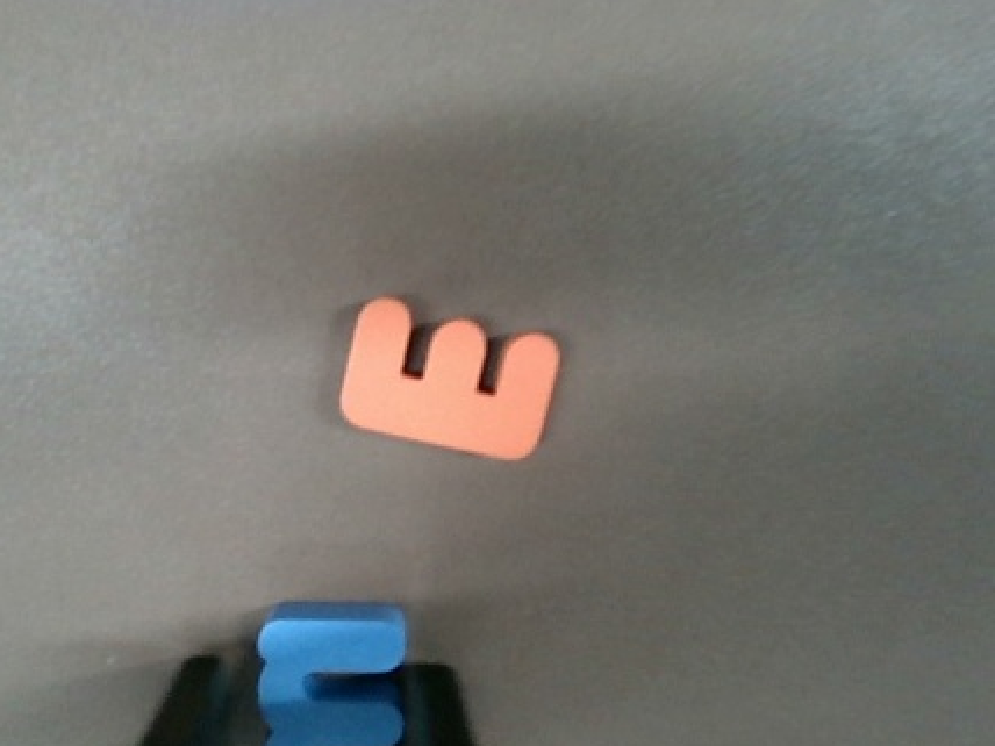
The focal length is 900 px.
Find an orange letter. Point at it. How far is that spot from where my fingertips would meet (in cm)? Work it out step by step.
Where the fingertips would meet: pixel (318, 738), depth ≈ 16.4 cm
Orange letter: pixel (442, 410), depth ≈ 14.0 cm
Ahead = object depth − fingertip depth = 14.0 − 16.4 = -2.4 cm
Right of the fingertips ≈ 2.1 cm
Down from the fingertips ≈ -6.0 cm
Distance = √(ahead² + right² + down²) = √((-2.4)² + 2.1² + (-6.0)²) = 6.8 cm
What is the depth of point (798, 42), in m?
0.136
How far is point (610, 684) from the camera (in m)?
0.155
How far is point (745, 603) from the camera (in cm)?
15.2
